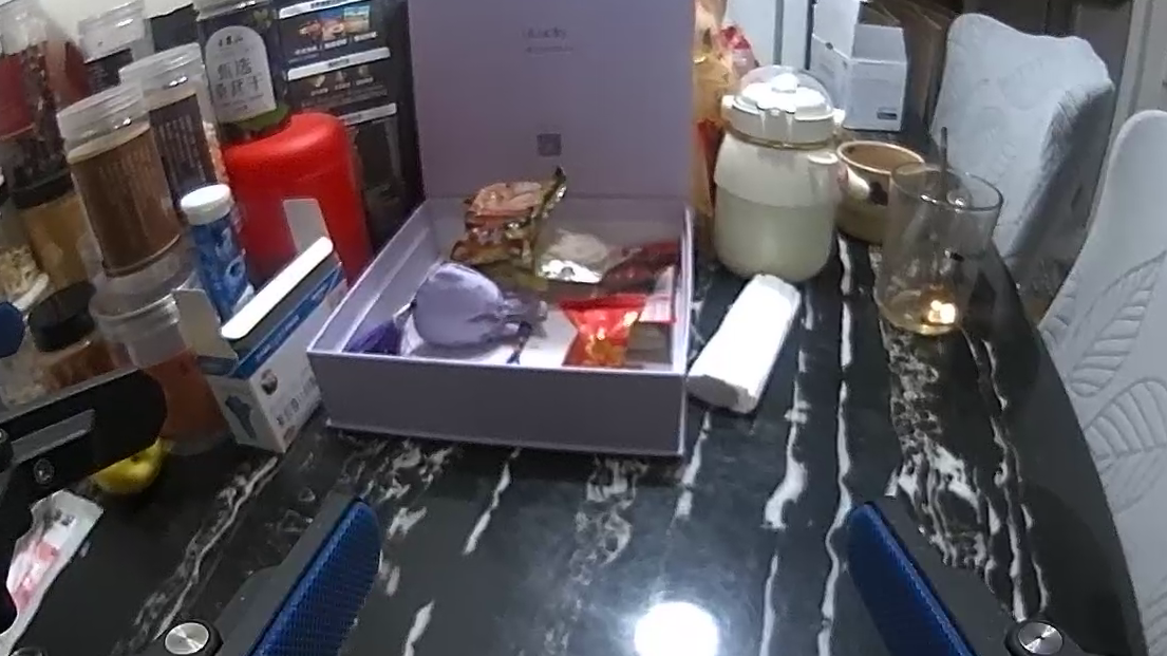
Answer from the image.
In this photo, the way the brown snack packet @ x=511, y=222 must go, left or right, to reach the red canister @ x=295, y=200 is left.
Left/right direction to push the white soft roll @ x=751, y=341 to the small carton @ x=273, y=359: left.
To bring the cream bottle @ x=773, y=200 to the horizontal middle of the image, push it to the left.
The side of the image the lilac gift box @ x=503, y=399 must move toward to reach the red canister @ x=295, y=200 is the left.
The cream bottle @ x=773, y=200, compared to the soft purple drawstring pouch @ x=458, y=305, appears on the right side in the image.
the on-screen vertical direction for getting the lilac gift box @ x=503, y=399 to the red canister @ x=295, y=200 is up
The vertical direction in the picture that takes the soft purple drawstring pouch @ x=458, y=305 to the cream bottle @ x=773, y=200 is up.
